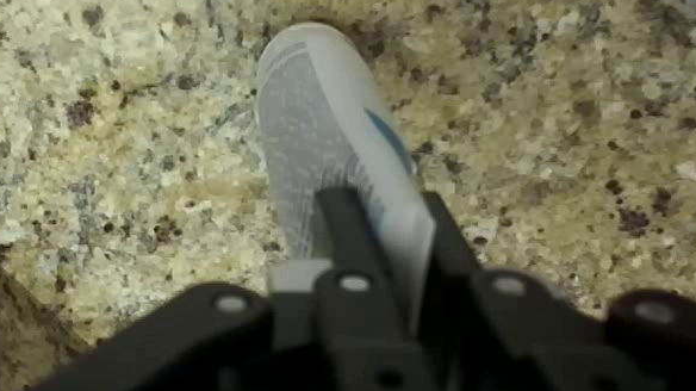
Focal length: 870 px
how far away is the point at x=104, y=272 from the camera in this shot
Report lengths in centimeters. 36.7 cm.
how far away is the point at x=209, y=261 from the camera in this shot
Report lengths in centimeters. 36.7 cm.
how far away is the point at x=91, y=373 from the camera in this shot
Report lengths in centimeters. 10.2 cm.
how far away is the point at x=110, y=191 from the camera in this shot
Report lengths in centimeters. 35.1 cm.
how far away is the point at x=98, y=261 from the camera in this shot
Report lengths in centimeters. 36.4 cm.
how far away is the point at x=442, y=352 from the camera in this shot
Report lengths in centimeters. 14.4 cm.
